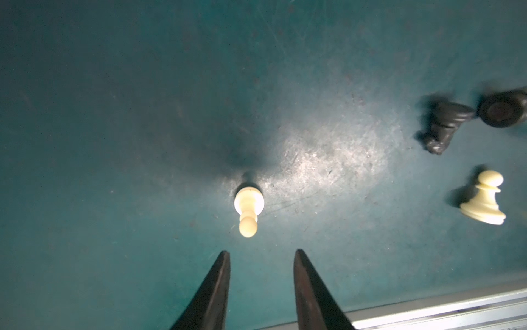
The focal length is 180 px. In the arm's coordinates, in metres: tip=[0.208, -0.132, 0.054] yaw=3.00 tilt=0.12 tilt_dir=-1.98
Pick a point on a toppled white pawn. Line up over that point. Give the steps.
Toppled white pawn: pixel (248, 211)
Where the gripper would land: (259, 209)
Error right in the picture ≈ -0.007 m
Error up in the picture ≈ 0.010 m
Picture right, in the arm's axes = (cos(yaw), sin(yaw)) = (cos(3.00), sin(3.00)) = (-0.990, 0.141)
Picture up, in the arm's axes = (-sin(yaw), cos(yaw)) = (-0.141, -0.990)
Move = error right × picture right + error up × picture up = -0.007 × (-0.990, 0.141) + 0.010 × (-0.141, -0.990) = (0.006, -0.011) m
New position = tip + move = (0.208, -0.132) + (0.006, -0.011) = (0.214, -0.143) m
Distance to move = √(0.006² + (-0.011)²) = 0.013 m
Lined up already (within 0.02 m)? 0.013 < 0.02, so yes
